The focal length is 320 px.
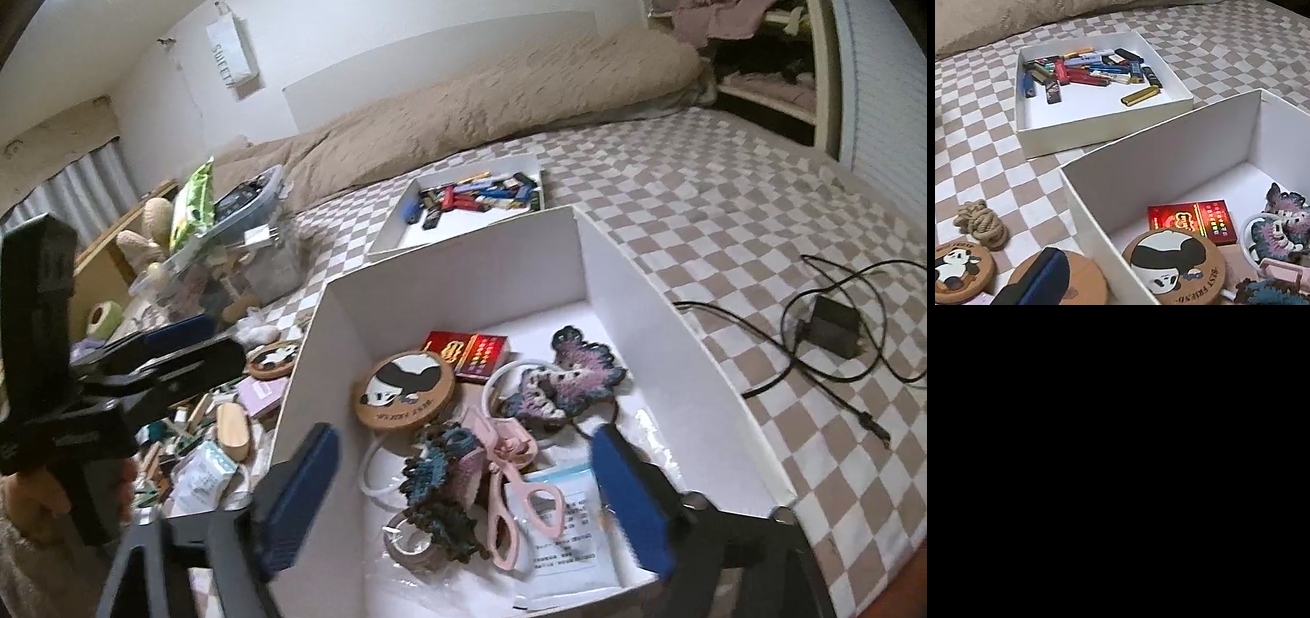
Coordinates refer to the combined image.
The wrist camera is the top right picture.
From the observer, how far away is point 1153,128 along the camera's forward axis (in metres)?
0.303

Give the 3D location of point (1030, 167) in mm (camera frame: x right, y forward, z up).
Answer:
(-132, 441, -20)

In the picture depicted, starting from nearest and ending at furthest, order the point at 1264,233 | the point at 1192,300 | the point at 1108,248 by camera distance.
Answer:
the point at 1108,248 → the point at 1192,300 → the point at 1264,233

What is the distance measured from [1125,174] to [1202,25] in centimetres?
70.6

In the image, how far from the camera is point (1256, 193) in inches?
14.81

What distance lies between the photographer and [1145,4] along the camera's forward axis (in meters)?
0.937

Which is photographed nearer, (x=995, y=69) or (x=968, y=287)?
(x=968, y=287)

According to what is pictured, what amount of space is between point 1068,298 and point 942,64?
743 millimetres

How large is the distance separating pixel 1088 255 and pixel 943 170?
29.3 centimetres

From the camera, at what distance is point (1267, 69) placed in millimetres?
645

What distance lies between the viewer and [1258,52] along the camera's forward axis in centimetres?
71.1

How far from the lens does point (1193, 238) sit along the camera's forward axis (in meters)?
0.294

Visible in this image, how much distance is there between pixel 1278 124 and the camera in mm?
352

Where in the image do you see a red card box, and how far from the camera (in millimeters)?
(1192, 221), 324 millimeters

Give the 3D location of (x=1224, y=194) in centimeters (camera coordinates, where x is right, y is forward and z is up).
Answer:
(12.6, 37.8, -5.3)

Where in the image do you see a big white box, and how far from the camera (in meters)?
(1161, 136), 0.313 meters

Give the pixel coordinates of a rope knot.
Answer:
(982,224)

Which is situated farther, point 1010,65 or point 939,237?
point 1010,65

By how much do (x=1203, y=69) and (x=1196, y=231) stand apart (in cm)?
43.5

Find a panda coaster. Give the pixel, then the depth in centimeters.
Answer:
[1174,268], 26.9 centimeters

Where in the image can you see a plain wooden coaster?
[1071,297]

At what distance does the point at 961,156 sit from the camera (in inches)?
18.16
